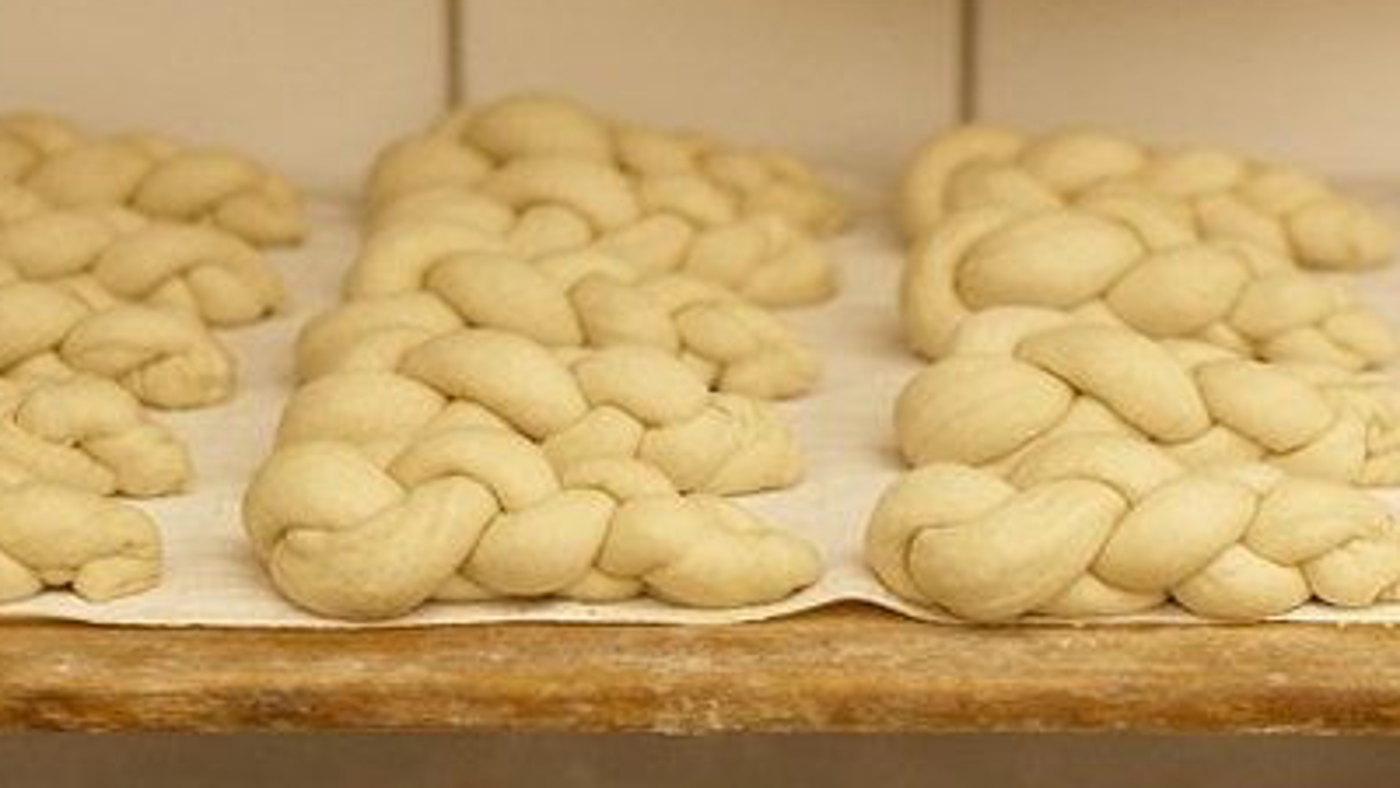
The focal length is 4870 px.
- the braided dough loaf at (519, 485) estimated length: 14 cm.
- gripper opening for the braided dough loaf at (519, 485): 7 cm.
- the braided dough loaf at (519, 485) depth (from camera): 126 cm.
